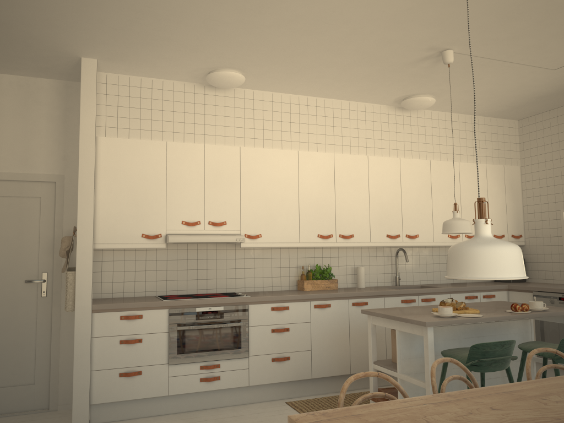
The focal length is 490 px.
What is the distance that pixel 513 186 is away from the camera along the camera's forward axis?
5.87 metres

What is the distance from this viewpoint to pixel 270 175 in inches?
186

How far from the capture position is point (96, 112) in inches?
165

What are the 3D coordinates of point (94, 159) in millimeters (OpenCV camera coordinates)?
(-1493, -386, 3889)

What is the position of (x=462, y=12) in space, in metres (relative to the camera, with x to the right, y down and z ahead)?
(1.21, -1.31, 3.27)

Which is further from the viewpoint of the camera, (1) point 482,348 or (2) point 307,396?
(2) point 307,396

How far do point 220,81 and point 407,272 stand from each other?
3014mm

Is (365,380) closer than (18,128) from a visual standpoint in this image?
No

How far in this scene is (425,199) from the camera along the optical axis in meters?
5.38

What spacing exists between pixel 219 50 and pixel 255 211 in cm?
152

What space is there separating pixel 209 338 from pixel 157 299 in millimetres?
554

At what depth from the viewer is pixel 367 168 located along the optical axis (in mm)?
5139

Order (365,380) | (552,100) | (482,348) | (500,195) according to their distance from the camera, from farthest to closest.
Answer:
(500,195)
(552,100)
(365,380)
(482,348)

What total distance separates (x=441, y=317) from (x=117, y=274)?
2823 mm

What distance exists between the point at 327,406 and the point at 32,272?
2787 mm

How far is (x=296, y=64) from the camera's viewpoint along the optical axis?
13.5 feet

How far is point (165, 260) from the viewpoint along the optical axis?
461 centimetres

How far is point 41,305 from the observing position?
4220 mm

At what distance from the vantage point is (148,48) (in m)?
3.78

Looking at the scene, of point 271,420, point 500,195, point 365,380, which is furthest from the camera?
point 500,195

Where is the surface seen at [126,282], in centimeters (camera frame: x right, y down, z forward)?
(-142, 68, 447)

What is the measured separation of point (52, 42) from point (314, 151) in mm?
2502

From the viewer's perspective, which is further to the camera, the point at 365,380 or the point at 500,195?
the point at 500,195
